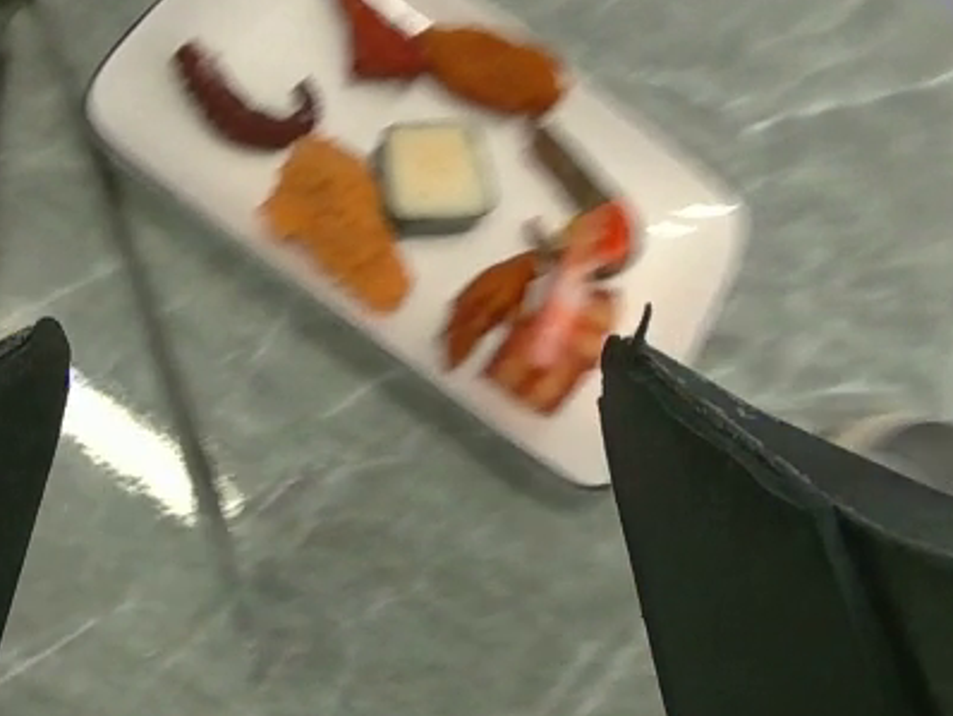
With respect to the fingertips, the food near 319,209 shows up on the left side of the frame.
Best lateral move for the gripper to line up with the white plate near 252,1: left.
